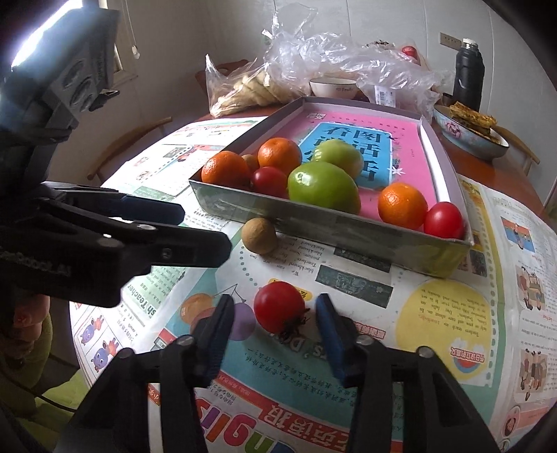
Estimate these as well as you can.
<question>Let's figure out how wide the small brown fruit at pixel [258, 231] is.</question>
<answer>2.3 cm</answer>
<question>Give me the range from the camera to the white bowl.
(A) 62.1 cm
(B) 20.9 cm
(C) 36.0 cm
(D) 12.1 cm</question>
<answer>C</answer>
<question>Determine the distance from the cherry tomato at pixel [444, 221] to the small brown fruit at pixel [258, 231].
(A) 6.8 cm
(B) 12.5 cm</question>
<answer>B</answer>
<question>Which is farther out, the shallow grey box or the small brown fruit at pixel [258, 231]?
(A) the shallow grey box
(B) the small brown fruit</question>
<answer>B</answer>
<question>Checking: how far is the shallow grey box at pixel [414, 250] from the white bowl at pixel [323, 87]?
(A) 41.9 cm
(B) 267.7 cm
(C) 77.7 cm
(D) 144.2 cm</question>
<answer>A</answer>
